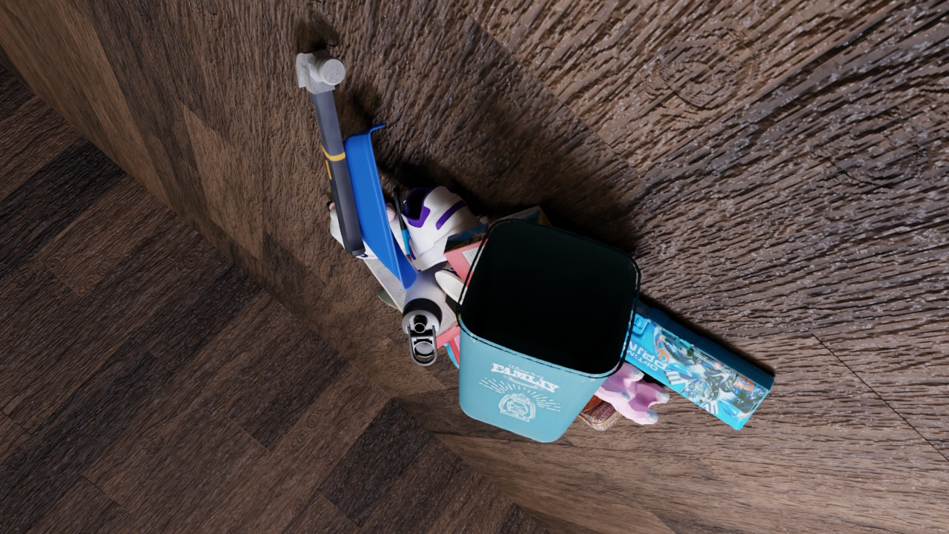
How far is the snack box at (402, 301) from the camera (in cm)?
125.8
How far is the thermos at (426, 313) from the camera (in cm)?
113.6
